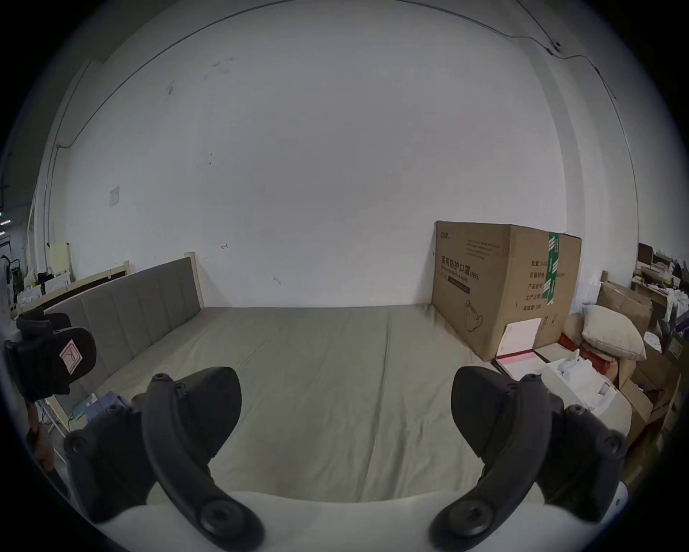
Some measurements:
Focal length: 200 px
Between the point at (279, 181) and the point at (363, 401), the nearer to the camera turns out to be the point at (363, 401).
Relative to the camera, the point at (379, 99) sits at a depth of 86.8 cm.
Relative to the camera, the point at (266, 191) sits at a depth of 102.5 cm.
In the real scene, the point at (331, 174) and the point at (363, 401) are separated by 103.0 cm, point to point.
